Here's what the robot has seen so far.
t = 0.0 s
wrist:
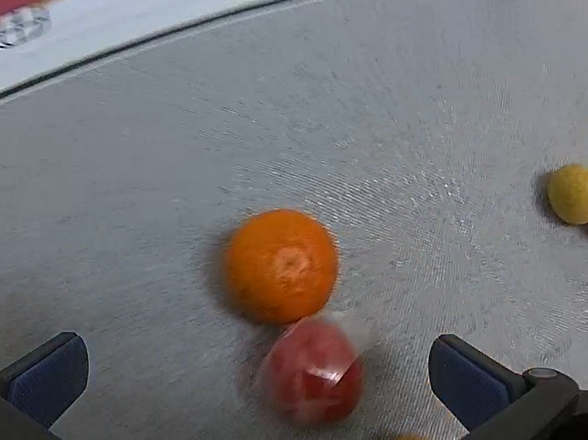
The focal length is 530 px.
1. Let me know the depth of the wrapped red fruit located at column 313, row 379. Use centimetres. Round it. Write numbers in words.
Fifteen centimetres
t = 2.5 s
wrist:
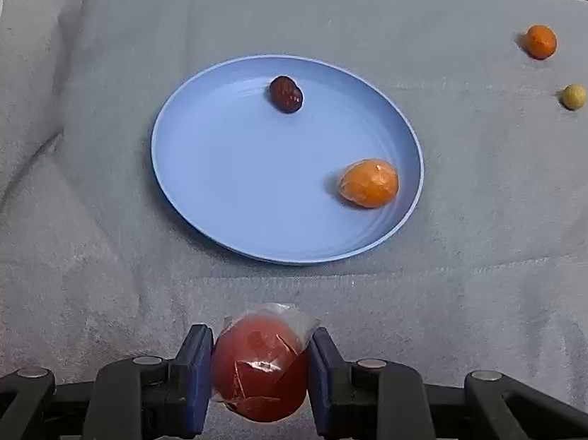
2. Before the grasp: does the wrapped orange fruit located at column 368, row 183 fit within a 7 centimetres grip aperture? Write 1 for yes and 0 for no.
1
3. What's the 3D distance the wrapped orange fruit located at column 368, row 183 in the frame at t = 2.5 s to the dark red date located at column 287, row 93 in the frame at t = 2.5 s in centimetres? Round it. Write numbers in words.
Eleven centimetres
